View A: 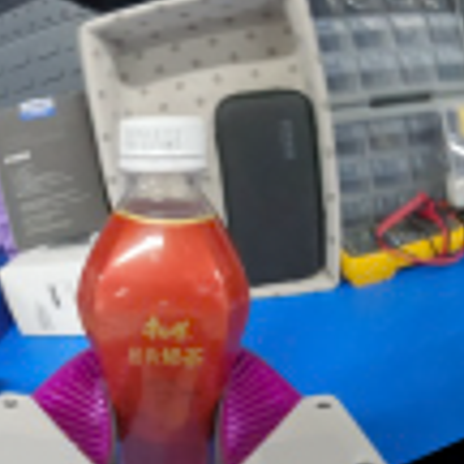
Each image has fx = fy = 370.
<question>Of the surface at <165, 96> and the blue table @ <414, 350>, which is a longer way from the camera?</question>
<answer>the surface at <165, 96></answer>
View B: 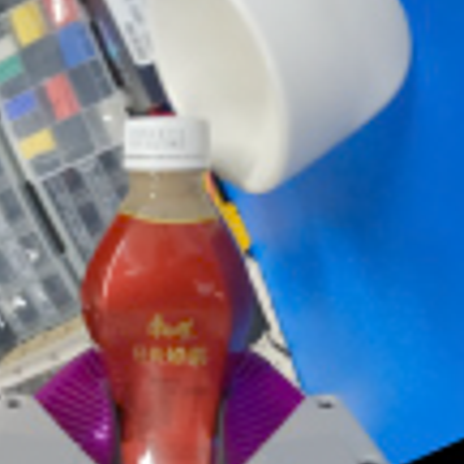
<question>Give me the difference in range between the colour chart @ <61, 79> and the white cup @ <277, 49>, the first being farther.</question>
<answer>25.8cm</answer>
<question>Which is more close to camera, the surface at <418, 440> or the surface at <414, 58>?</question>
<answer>the surface at <414, 58></answer>
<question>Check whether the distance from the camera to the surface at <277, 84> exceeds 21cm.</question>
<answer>no</answer>
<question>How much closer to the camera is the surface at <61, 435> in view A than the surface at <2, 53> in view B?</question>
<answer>24.3cm</answer>
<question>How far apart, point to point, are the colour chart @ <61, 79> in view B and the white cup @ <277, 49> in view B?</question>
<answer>34.0cm</answer>
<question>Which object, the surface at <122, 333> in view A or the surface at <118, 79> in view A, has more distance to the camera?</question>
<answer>the surface at <118, 79> in view A</answer>
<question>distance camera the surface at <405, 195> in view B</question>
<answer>19.0cm</answer>
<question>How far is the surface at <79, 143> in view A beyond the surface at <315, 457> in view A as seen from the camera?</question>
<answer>36.8cm</answer>
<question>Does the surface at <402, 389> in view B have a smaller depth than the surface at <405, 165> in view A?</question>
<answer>yes</answer>
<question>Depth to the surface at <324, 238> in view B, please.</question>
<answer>29.2cm</answer>
